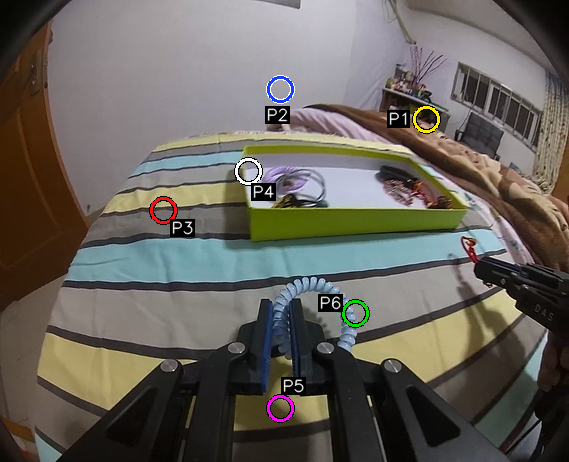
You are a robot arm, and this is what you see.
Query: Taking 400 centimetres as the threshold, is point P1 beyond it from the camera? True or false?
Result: False.
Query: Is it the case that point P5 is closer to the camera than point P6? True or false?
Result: True.
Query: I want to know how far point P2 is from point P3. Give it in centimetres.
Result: 142.0 centimetres.
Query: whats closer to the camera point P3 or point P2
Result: Point P3.
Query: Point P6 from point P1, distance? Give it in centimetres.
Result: 265.0 centimetres.
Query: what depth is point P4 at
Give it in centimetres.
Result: 28.0 centimetres.
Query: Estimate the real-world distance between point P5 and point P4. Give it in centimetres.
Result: 26.9 centimetres.
